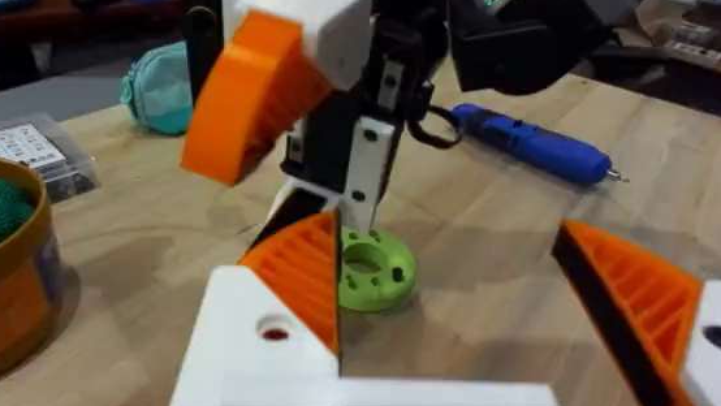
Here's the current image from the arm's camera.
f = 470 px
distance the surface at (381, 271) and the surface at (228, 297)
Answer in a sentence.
It's about 236 mm.
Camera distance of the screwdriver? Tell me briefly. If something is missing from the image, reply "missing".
About 511 mm.
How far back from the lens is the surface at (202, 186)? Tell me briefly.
Somewhere near 441 mm.
